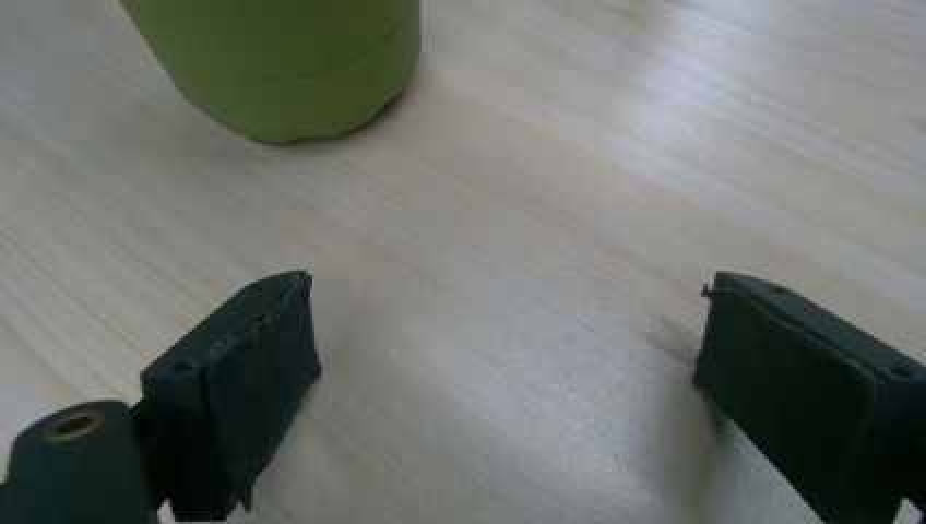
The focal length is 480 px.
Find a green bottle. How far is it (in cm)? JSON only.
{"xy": [291, 68], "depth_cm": 10.5}
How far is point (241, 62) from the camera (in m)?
0.102
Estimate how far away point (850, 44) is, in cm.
15.3
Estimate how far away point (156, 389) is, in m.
0.057
